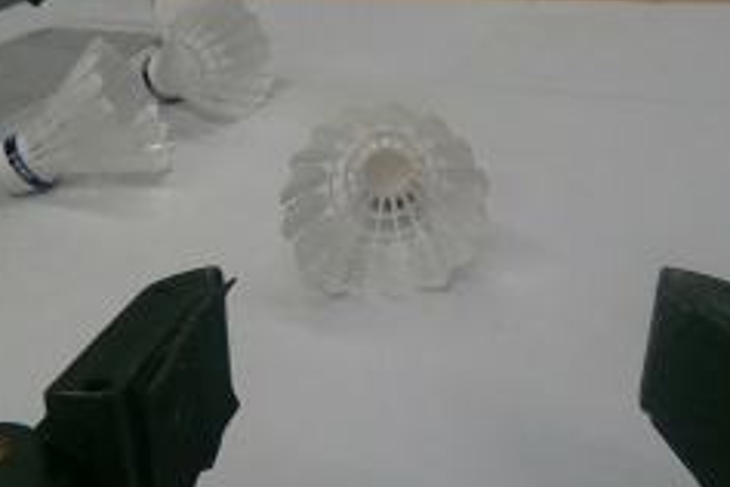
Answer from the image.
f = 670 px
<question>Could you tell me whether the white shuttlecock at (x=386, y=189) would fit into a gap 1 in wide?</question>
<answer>No.</answer>
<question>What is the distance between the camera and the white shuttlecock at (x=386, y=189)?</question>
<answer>Maybe 0.222 m.</answer>
